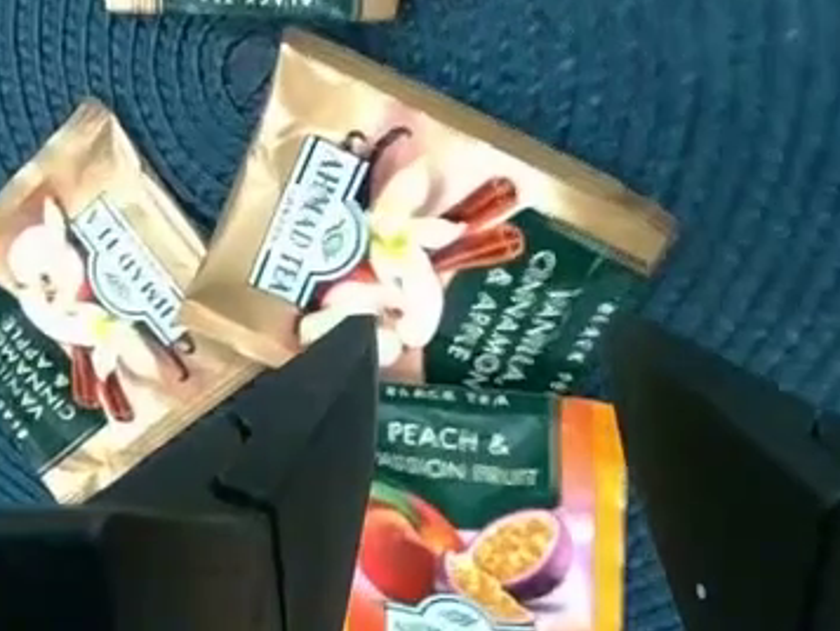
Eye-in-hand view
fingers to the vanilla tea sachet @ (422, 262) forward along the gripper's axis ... 3 centimeters
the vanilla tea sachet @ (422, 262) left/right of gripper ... Left
